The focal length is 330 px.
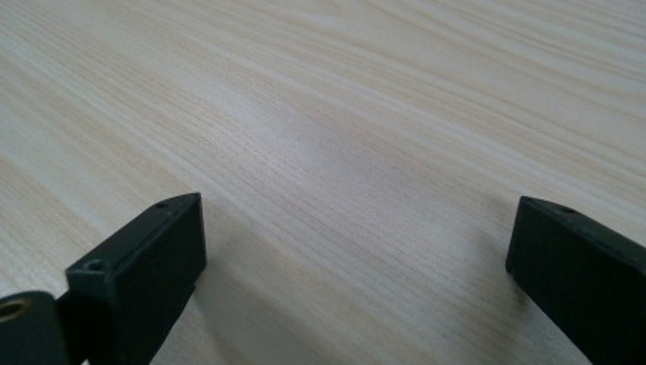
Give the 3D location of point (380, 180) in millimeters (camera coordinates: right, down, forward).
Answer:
(20, -1, 113)

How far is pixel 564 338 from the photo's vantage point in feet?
0.298

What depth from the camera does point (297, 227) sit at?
4.14 inches

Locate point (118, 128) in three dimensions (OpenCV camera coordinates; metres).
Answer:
(-0.076, -0.020, 0.122)

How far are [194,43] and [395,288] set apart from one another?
129 millimetres

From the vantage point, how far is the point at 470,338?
90 millimetres

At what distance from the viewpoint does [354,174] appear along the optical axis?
0.114 m

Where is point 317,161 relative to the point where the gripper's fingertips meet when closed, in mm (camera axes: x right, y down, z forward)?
(-10, -14, 4)

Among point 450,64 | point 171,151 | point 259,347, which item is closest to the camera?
point 259,347

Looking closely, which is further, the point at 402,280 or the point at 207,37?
the point at 207,37

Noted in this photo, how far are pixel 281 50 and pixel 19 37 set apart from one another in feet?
0.381

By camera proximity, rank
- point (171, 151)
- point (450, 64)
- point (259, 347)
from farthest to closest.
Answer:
point (450, 64), point (171, 151), point (259, 347)

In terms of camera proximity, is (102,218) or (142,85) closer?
(102,218)

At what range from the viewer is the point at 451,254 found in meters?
0.101

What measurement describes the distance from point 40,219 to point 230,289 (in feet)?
0.220

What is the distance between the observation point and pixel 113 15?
15.2cm

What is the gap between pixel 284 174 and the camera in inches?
4.48

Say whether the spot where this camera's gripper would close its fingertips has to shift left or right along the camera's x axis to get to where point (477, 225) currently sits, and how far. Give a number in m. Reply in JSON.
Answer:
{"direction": "right", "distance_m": 0.041}

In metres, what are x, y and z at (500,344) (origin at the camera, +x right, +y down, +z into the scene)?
(0.049, 0.044, 0.090)

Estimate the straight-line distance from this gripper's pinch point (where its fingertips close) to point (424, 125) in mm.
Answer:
42

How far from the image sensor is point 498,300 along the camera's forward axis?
0.311 ft

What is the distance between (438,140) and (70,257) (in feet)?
0.414

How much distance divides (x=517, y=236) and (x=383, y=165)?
47mm

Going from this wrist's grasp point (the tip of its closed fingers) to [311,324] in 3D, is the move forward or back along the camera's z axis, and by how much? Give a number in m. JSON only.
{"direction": "back", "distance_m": 0.020}

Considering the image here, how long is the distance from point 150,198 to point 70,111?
0.177 ft

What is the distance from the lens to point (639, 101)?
0.129 m
